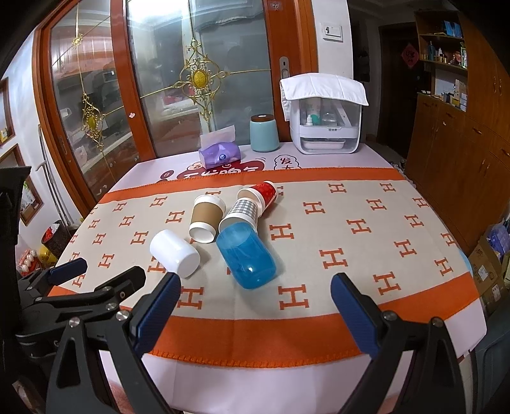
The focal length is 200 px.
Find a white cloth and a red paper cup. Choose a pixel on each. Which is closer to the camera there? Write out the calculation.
White cloth: at (307, 85), depth ≈ 50.4 cm
Red paper cup: at (263, 193), depth ≈ 41.4 cm
Comparison: 41.4 < 50.4
Answer: red paper cup
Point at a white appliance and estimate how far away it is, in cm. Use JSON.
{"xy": [321, 105], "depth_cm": 56.8}
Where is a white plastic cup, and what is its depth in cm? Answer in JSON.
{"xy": [178, 256], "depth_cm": 31.1}
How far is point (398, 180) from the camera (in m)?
0.511
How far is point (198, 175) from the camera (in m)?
0.640
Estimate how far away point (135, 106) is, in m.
0.662
